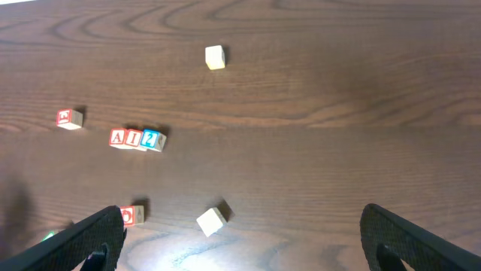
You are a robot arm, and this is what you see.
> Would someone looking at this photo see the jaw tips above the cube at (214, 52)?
No
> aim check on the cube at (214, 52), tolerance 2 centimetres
No
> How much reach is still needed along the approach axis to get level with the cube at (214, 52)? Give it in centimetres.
39.5
